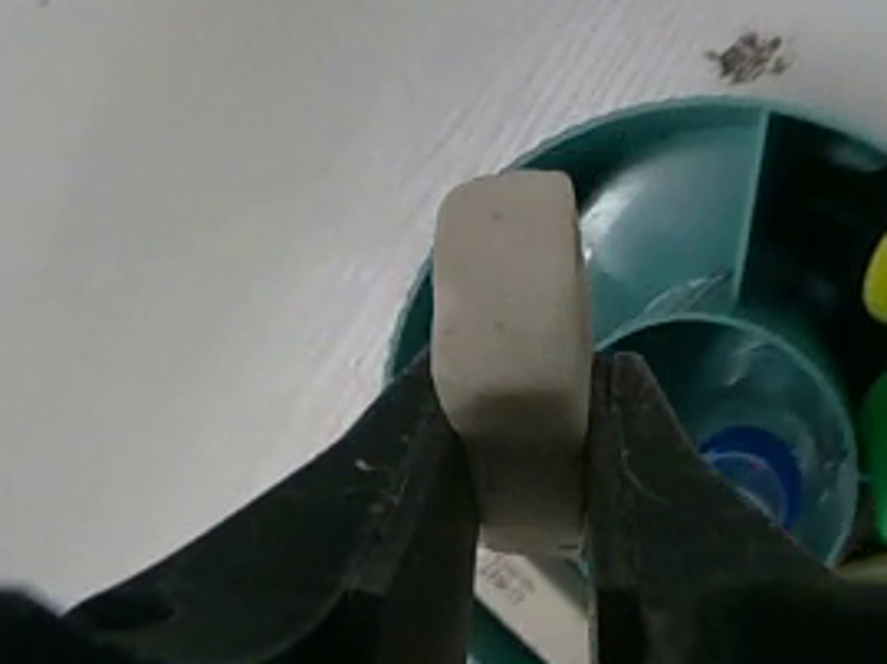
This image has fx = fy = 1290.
Question: Length of the tan eraser at <507, 258> (longest side), in metres? Number only.
Answer: 0.040

Question: Quick check: width of the tan eraser at <507, 258>, in metres? Number only.
Answer: 0.015

